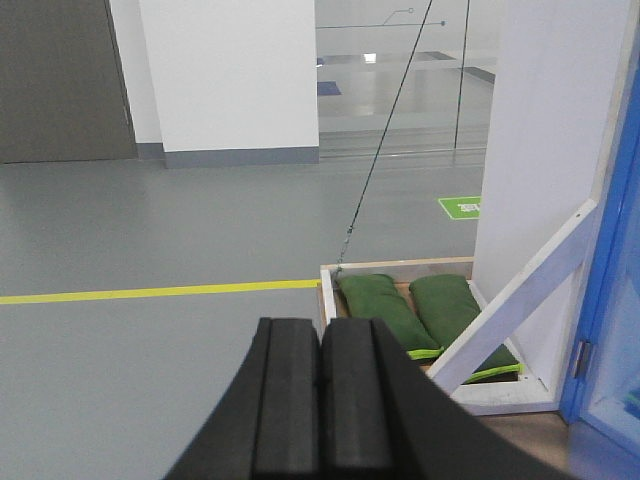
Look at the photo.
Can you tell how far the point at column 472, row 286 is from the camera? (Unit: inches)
Around 68 in.
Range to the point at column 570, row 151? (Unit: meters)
Looks like 1.10 m.
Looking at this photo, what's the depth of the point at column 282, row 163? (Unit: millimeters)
Maybe 3214 mm.
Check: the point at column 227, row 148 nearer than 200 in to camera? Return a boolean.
true
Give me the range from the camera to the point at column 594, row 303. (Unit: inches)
Estimated at 42 in.
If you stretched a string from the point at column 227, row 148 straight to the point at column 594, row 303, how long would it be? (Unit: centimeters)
Somewhere around 249 cm.
